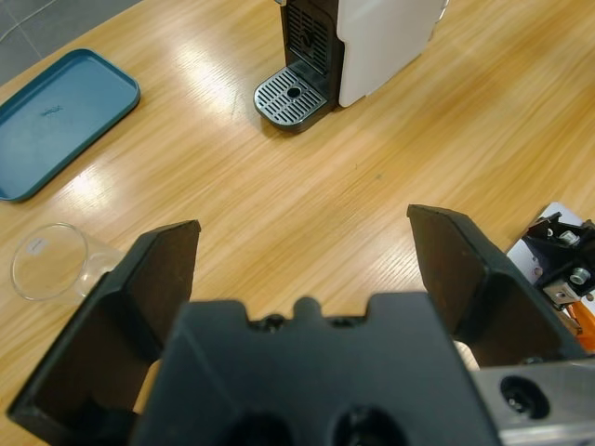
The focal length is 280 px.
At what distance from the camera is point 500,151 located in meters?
0.363

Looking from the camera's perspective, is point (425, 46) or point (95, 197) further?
point (425, 46)

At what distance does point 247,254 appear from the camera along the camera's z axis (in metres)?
0.325

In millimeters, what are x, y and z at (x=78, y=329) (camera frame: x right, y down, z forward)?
(-52, 20, 63)

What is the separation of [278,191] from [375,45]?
0.670 feet

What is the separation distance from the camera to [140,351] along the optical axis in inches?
3.31

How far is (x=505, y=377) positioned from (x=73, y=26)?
2395 millimetres

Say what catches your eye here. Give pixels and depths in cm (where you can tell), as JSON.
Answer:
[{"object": "glass", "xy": [46, 265]}, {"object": "machine", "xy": [372, 46], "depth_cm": 32.1}]

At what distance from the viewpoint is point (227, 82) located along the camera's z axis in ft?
1.340

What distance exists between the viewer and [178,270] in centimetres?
10.3

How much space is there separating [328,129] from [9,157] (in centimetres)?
44.5

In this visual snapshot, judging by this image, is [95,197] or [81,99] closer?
[95,197]

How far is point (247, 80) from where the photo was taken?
0.408 meters

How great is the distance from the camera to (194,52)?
429mm

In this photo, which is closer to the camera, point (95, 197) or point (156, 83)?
point (95, 197)

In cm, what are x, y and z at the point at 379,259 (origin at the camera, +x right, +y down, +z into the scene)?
(8.8, 2.2, 32.0)

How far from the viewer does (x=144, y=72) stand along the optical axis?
16.46 inches

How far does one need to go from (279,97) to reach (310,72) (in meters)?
0.050
